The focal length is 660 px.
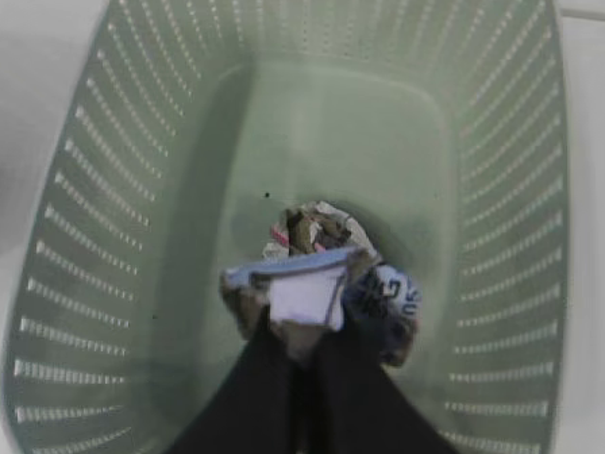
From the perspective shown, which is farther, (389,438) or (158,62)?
(158,62)

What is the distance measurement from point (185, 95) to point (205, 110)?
0.046 ft

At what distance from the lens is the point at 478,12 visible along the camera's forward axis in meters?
0.258

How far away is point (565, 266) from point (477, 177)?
91 millimetres

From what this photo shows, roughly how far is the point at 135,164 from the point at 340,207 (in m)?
0.089

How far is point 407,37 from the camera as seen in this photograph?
28.8 centimetres

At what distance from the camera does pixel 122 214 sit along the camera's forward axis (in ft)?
0.843

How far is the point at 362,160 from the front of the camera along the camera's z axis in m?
0.299

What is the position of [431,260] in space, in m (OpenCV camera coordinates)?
(0.055, 0.014, 0.282)

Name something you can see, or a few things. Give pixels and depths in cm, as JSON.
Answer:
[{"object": "basket", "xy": [507, 293], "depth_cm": 23.3}]

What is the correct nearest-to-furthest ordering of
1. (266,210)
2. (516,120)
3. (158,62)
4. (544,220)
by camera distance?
(544,220) → (516,120) → (158,62) → (266,210)

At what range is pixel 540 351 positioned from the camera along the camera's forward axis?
0.197 metres

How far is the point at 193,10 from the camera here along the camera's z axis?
0.272 m

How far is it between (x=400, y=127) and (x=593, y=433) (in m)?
0.149

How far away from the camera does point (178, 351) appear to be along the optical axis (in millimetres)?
270

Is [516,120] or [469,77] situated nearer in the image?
[516,120]

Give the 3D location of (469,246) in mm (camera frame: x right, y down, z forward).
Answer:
(69, 8, 274)

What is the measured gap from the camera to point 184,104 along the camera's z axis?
294 millimetres
